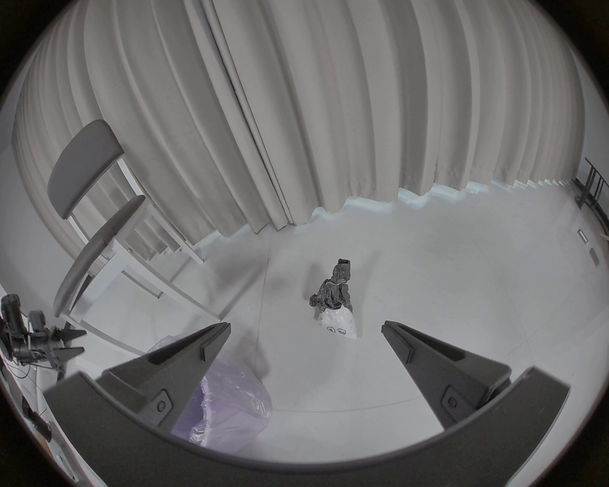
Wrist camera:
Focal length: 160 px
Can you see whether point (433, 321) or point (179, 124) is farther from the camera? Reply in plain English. Ranking point (433, 321) and point (179, 124) by depth, the farther comes out as point (179, 124).
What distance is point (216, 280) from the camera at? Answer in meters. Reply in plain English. The range from the camera to point (216, 280) is 0.647 m.
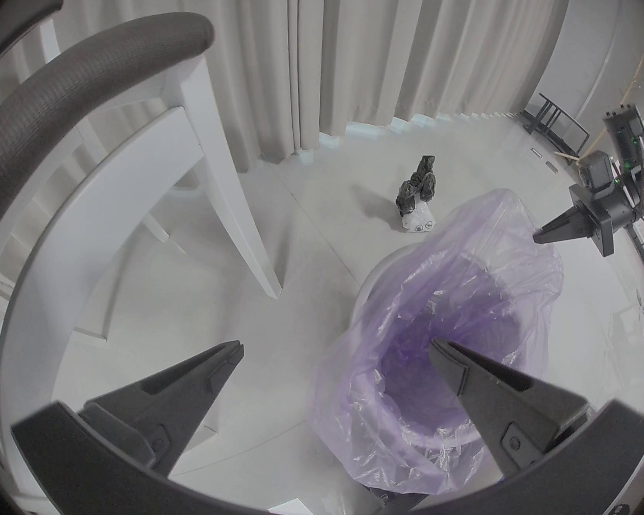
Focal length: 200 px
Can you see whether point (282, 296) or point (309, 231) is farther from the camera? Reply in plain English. Ranking point (282, 296) and point (309, 231) by depth, the farther comes out as point (309, 231).
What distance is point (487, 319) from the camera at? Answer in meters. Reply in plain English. The range from the camera to point (487, 319) is 0.208 m.
